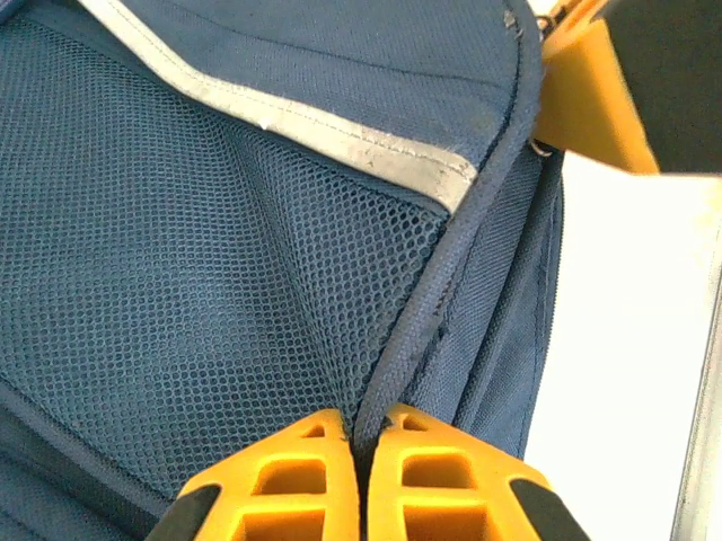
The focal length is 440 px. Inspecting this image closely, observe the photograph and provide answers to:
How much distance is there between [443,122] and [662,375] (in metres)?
0.259

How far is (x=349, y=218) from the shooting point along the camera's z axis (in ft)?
0.291

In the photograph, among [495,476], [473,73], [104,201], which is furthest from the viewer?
[104,201]

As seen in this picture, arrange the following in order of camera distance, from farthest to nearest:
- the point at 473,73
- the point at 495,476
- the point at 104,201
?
the point at 104,201 → the point at 473,73 → the point at 495,476

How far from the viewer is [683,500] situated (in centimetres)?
23.5

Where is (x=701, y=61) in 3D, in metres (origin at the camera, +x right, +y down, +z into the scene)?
(0.059, -0.036, 0.075)

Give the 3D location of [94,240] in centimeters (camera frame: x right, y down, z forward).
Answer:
(-7.3, -0.8, 12.2)

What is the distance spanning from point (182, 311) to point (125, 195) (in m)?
0.043

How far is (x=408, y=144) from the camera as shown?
8.5 centimetres

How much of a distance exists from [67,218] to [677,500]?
0.311 m

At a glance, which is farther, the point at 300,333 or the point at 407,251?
the point at 300,333

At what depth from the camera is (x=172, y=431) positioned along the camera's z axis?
0.102m

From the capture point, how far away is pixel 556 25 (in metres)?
0.102

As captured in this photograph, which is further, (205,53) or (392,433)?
(205,53)

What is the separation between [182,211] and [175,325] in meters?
0.034

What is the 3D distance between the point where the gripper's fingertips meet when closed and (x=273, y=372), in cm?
2.5

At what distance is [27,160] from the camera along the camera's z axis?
133 mm

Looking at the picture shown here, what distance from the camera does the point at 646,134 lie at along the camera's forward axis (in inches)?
3.46

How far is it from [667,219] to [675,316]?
7.3 centimetres

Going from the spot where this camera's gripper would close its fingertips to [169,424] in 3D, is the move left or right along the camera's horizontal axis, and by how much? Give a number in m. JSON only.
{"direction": "left", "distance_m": 0.045}

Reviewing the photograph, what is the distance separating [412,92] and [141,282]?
0.083 m

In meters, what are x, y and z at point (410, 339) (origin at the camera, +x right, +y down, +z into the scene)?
(0.009, 0.012, 0.073)

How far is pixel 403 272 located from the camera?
78mm

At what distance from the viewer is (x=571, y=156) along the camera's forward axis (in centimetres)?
30.9

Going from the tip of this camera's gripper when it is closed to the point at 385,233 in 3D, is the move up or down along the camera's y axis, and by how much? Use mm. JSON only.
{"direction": "up", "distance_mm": 41}

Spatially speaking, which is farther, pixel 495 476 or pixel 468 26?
pixel 468 26

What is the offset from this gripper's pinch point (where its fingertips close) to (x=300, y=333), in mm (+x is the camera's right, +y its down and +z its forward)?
(-14, -19, 11)
